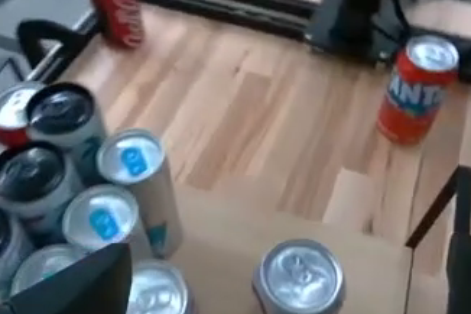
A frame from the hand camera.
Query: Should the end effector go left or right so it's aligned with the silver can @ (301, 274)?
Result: Right
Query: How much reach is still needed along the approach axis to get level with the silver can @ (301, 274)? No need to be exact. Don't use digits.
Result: Eighteen centimetres
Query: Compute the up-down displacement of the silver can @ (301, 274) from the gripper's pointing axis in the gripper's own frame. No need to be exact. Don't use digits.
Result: Down eleven centimetres
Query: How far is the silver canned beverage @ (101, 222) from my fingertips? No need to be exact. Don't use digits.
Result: Twenty-four centimetres
